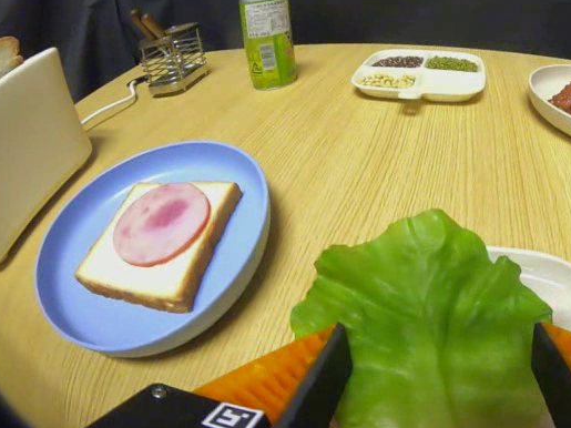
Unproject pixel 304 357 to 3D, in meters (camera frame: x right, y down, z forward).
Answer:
(0.002, 0.060, 0.126)

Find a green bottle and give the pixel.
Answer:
[266,24]

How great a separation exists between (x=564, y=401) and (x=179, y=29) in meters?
0.65

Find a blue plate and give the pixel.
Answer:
(84, 312)

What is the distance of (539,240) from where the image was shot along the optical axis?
18.6 centimetres

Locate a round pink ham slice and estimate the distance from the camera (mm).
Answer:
(161, 223), 245 mm

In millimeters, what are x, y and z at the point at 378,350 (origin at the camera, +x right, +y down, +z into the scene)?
(33, 64, 136)

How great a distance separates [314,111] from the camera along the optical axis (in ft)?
1.28

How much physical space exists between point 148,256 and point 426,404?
0.18 m

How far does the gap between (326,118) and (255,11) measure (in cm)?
18.8

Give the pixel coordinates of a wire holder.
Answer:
(172, 59)

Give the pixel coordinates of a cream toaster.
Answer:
[10,151]

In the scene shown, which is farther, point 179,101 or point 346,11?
point 346,11

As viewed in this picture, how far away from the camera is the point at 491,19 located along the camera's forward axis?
47.1 centimetres

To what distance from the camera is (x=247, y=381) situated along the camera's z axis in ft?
0.36

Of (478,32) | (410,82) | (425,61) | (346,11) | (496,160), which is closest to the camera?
(496,160)

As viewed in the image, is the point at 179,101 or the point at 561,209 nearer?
the point at 561,209

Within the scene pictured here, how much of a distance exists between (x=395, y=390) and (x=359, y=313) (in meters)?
0.04

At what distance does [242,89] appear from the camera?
49.4 cm

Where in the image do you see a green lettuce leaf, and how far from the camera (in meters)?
(434, 328), 0.127 meters

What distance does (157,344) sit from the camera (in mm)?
170

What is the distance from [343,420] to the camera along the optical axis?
0.397 feet

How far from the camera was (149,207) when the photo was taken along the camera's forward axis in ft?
0.85
